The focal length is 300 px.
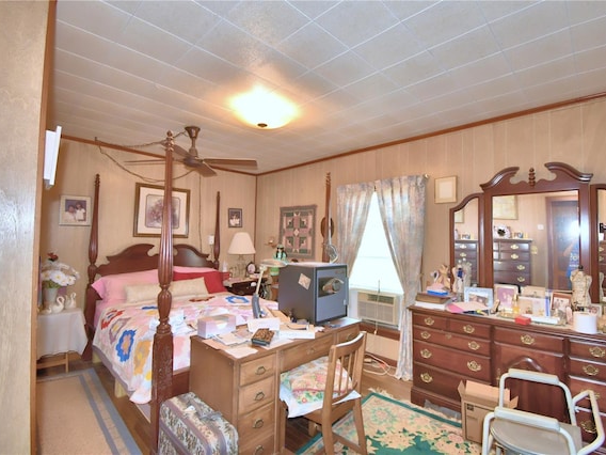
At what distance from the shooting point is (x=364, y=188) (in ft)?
12.5

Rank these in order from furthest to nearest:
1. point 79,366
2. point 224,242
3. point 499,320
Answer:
point 224,242 → point 79,366 → point 499,320

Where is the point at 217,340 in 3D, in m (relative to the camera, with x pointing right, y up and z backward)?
(-0.51, -0.68, -1.85)

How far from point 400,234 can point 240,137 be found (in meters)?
2.16

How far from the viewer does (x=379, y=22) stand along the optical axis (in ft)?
5.33

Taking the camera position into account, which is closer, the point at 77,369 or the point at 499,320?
the point at 499,320

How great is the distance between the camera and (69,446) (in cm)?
217

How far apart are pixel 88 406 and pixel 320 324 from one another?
7.28 feet

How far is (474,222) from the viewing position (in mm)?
2896

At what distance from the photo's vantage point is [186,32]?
69.2 inches

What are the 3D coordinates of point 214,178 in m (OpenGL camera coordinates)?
(-1.41, 0.79, -4.97)

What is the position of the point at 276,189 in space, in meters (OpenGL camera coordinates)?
(-0.43, 0.64, -5.17)

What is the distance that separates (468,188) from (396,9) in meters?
2.02

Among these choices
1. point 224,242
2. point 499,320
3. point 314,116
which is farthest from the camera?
point 224,242

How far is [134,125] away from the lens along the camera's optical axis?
10.6 ft

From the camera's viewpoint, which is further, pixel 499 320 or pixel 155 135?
pixel 155 135

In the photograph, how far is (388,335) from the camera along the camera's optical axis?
3.58 meters

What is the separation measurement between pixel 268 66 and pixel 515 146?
229 cm

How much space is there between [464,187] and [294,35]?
2.22m

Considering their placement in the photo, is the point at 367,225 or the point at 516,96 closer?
the point at 516,96

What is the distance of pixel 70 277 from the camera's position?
3350mm

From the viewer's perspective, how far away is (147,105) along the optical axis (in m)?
2.73

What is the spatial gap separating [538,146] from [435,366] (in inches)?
84.0
